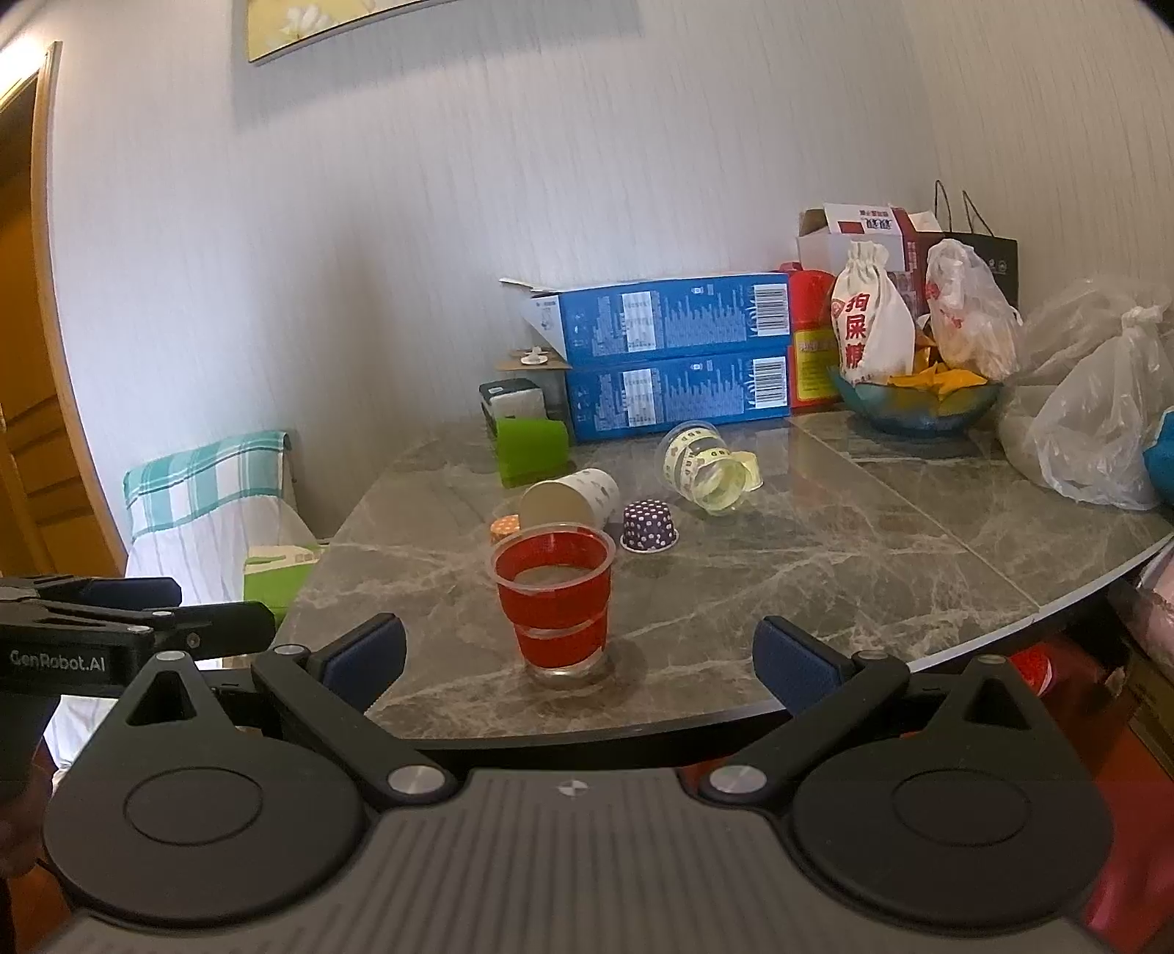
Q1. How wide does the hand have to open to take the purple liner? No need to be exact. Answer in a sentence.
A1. The width across the purple liner works out to 45 mm.

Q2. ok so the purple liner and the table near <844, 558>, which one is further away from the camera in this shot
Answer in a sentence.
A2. Ranking the purple liner and the table by depth, the farther comes out as the purple liner.

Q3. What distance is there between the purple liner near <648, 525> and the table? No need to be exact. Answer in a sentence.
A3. The Euclidean distance from the purple liner to the table measures 164 mm.

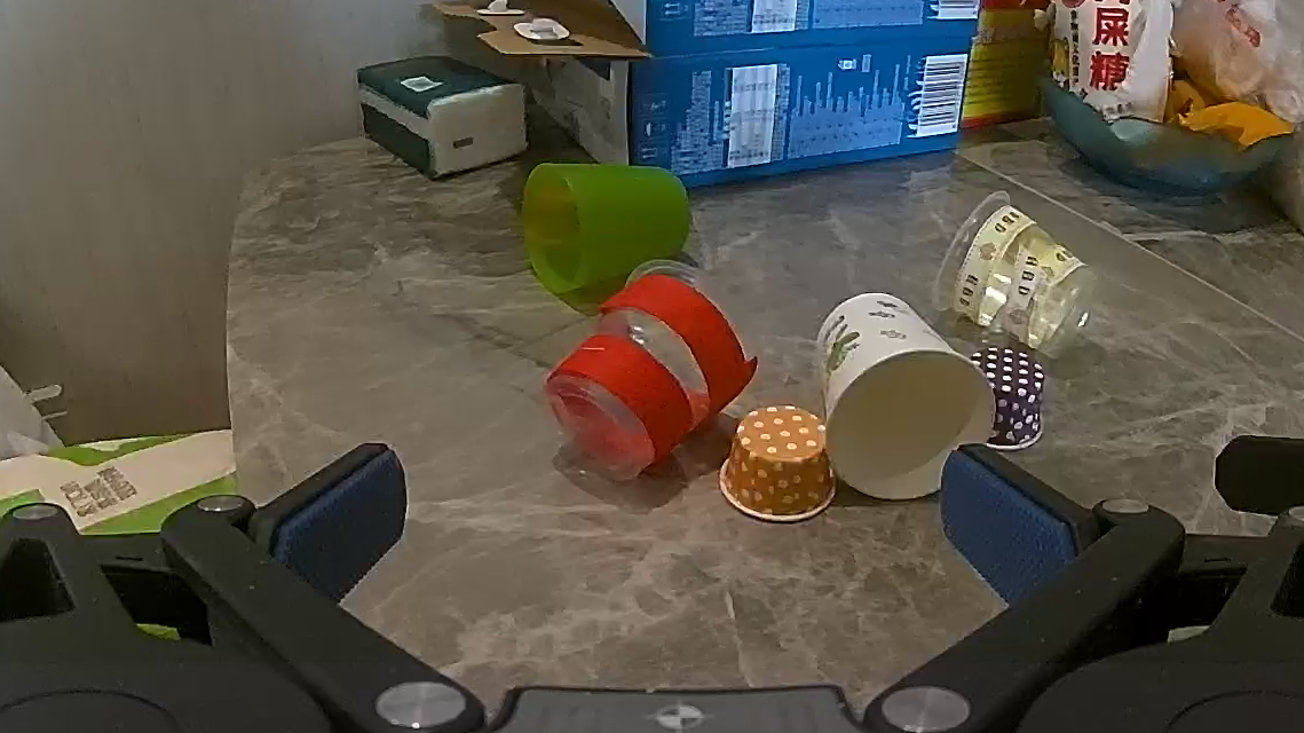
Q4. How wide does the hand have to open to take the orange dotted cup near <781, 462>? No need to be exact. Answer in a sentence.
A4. The width across the orange dotted cup near <781, 462> works out to 47 mm.

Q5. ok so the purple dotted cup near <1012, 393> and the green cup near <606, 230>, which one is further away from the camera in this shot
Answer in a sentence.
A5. Ranking the purple dotted cup near <1012, 393> and the green cup near <606, 230> by depth, the farther comes out as the green cup.

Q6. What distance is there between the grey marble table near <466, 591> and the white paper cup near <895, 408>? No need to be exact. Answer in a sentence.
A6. The Euclidean distance from the grey marble table to the white paper cup near <895, 408> measures 182 mm.

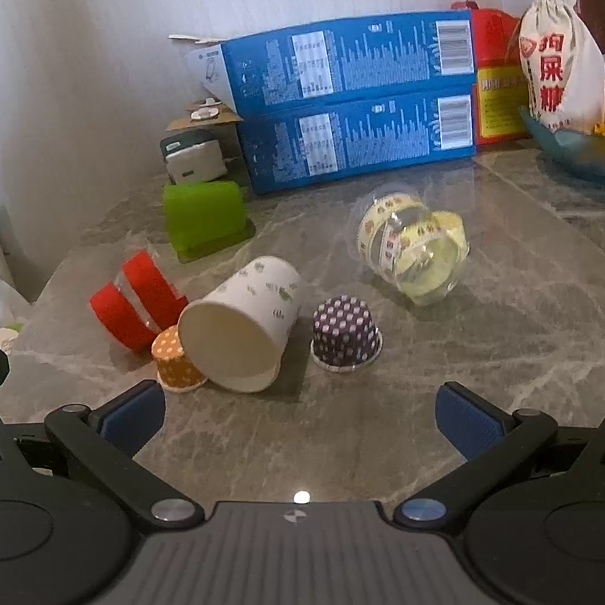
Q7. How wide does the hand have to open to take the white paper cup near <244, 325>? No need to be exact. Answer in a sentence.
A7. The width across the white paper cup near <244, 325> works out to 65 mm.

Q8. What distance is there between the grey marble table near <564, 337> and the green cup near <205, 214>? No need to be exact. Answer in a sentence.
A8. The Euclidean distance from the grey marble table to the green cup near <205, 214> measures 358 mm.

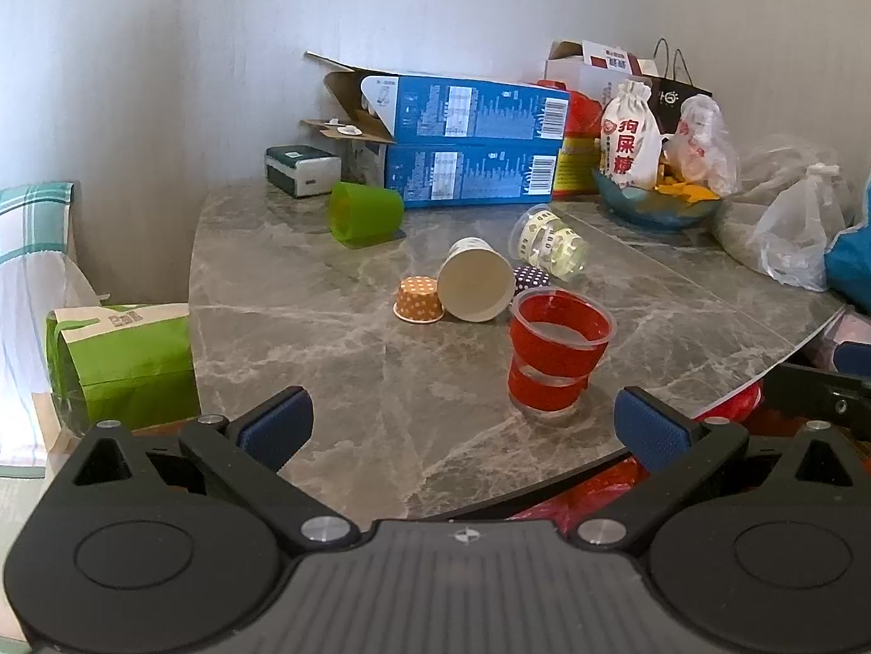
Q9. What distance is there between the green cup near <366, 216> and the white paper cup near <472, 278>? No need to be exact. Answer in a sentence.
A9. The Euclidean distance from the green cup near <366, 216> to the white paper cup near <472, 278> measures 212 mm.

